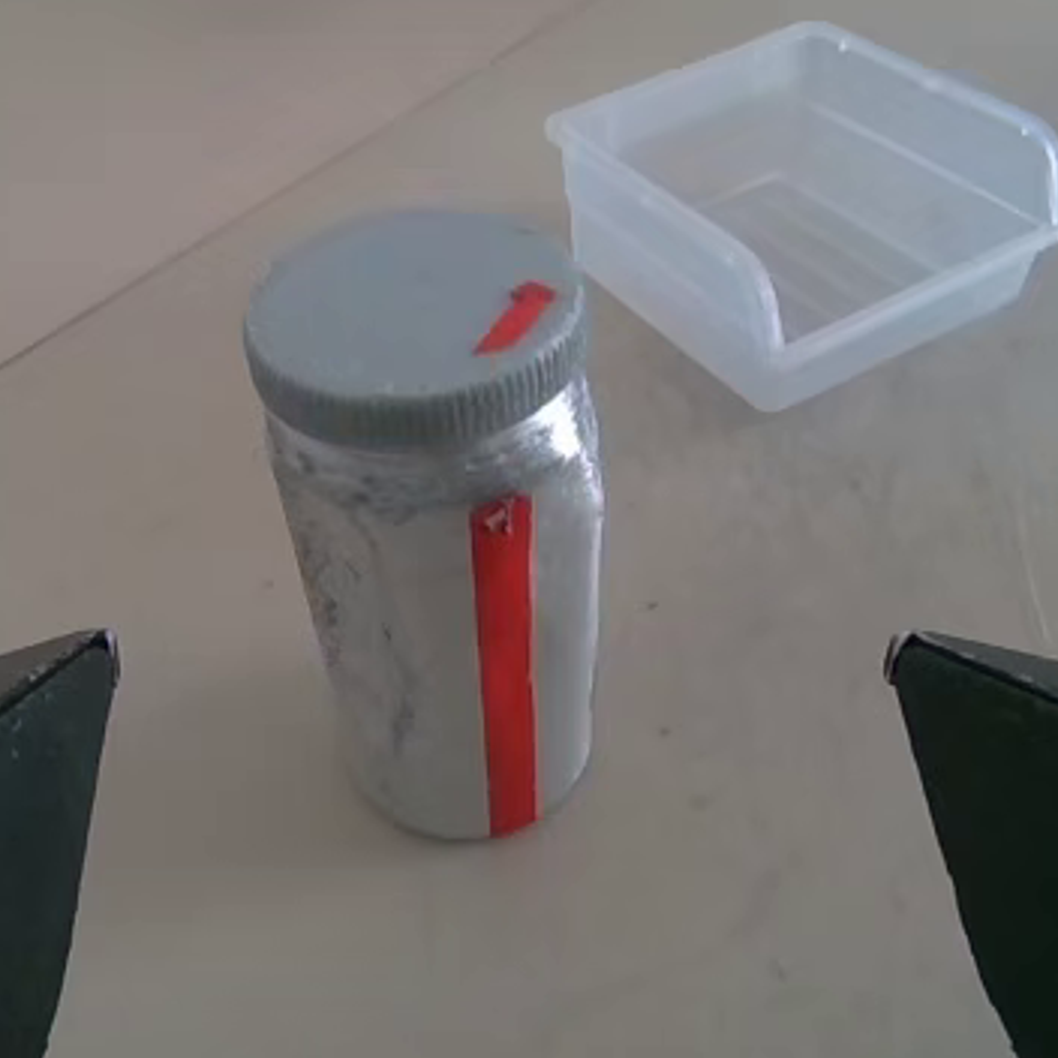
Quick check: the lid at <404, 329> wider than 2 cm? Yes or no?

Yes.

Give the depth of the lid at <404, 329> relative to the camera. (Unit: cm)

That's 16.6 cm.

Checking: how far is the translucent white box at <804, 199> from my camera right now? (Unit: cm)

38.2 cm or so.

